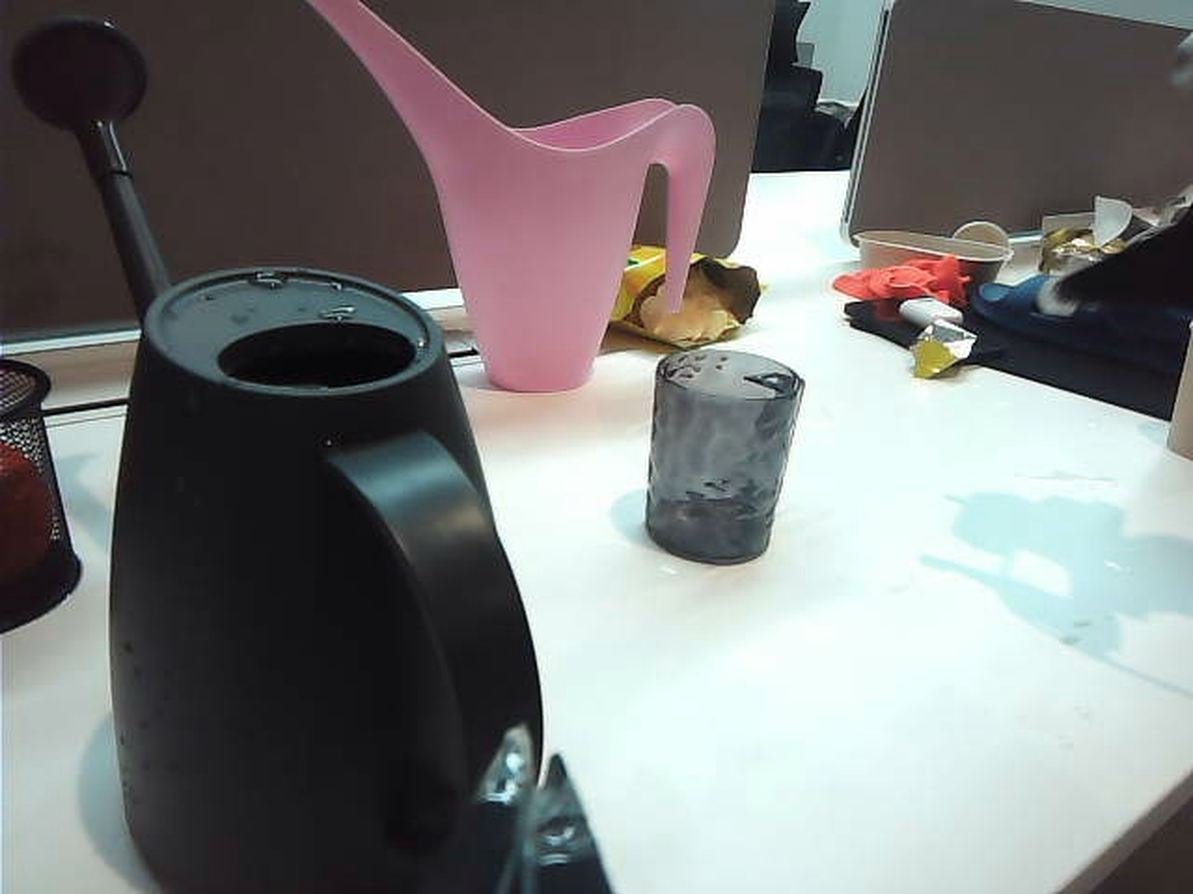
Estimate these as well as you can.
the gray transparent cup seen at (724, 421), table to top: 9.5 centimeters
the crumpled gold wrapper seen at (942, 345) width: 4.2 centimeters
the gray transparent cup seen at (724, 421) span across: 7.1 centimeters
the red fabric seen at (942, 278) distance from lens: 94.0 centimeters
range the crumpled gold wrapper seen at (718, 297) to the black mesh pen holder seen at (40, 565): 61.5 centimeters
